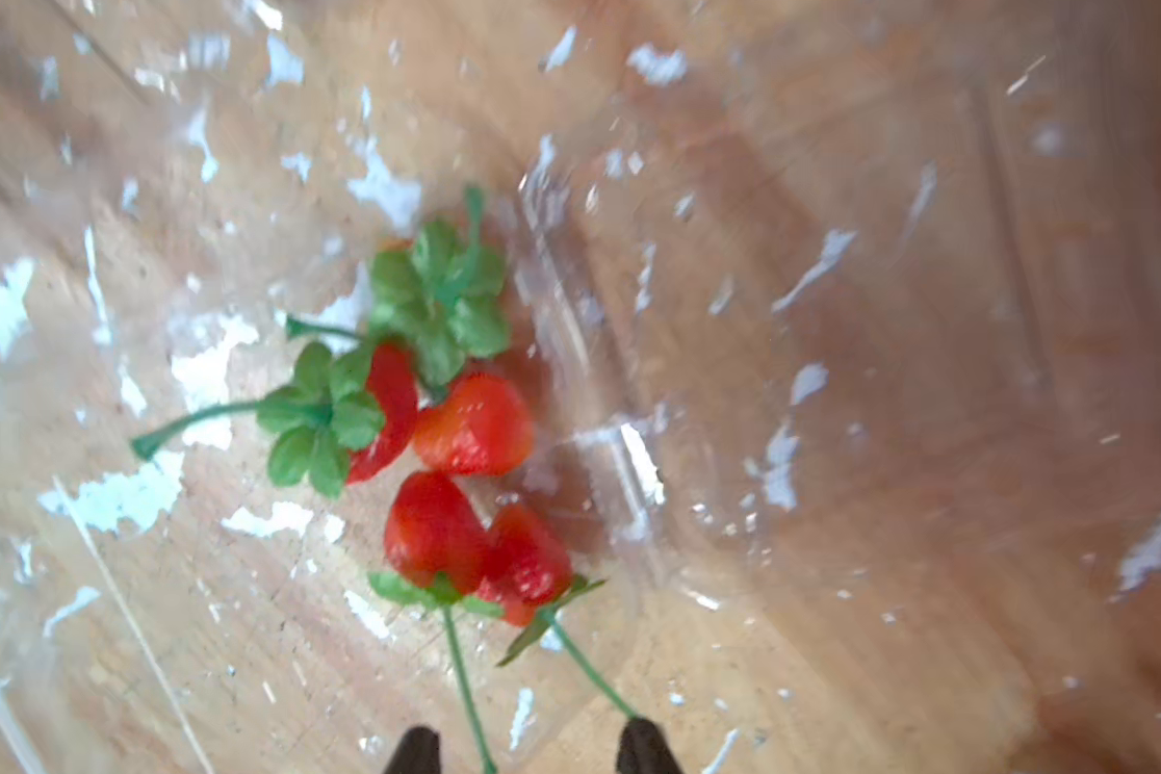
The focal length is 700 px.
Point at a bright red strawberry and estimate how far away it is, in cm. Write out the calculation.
Position in the image: (474, 434)
Edge pixels: (473, 372), (473, 474)
Apparent size = 474 - 372 = 102 px
Physical size ≈ 1.9 cm
Distance from the camera = focal length × physical size / apparent size = 700 × 1.9 / 102 = 13.0 cm
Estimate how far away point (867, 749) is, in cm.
17.7
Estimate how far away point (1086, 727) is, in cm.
17.3
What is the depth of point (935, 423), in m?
0.158
